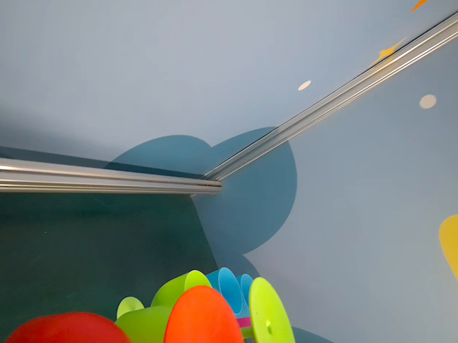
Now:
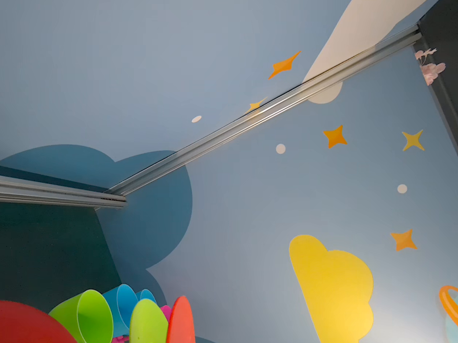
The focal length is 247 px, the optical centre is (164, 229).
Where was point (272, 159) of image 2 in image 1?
[414, 116]
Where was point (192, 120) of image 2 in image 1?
[299, 88]
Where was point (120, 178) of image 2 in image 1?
[216, 163]
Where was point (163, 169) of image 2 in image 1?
[261, 148]
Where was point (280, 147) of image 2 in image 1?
[428, 99]
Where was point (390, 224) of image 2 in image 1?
out of view
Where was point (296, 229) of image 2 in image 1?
[453, 207]
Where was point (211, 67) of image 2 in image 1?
[327, 19]
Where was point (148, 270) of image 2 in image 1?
[246, 256]
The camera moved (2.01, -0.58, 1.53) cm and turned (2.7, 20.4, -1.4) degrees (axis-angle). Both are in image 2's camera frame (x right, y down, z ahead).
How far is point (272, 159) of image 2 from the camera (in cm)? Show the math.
In image 1: (414, 116)
Lens distortion: small, but non-square pixels can throw off triangulation
Estimated depth: about 69.3 cm
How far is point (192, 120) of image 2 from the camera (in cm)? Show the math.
In image 1: (299, 88)
Lens distortion: small, but non-square pixels can throw off triangulation
Estimated depth: about 57.2 cm
